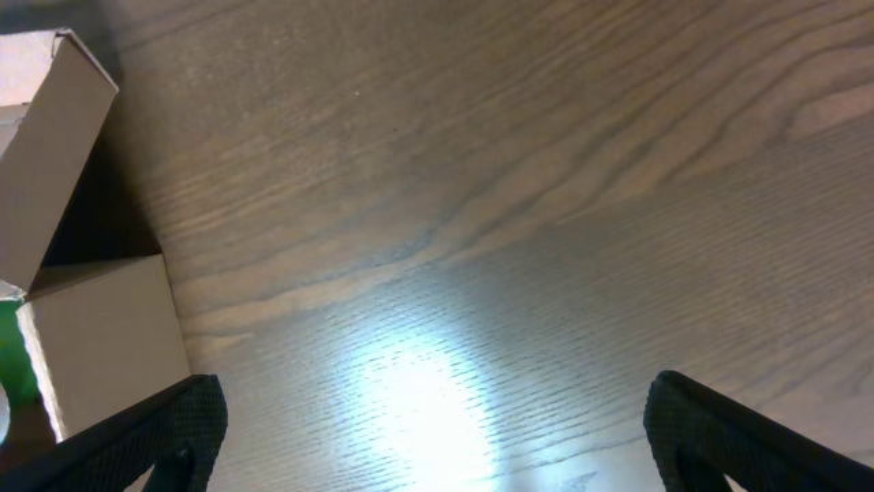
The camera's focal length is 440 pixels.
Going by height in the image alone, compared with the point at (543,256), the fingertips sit lower.
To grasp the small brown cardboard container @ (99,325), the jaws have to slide left.
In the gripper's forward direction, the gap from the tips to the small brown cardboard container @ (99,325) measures 12.5 cm.
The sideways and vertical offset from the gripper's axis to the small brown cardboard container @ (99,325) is 18.2 cm left and 6.8 cm down.
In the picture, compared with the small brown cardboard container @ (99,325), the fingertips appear lower.
